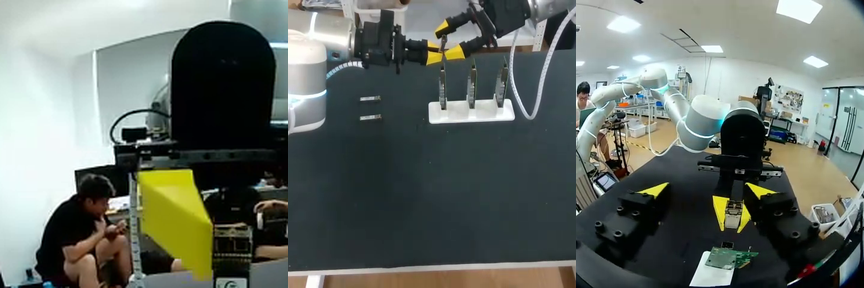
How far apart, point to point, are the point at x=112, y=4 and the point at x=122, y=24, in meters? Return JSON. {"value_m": 0.35}
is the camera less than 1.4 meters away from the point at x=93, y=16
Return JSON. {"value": false}
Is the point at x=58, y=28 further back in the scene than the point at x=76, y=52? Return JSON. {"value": false}
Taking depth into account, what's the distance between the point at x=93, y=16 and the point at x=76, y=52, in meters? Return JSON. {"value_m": 0.69}
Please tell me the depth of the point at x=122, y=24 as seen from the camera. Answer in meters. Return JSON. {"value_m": 3.03}
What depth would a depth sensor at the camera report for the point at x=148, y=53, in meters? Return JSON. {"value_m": 3.23}
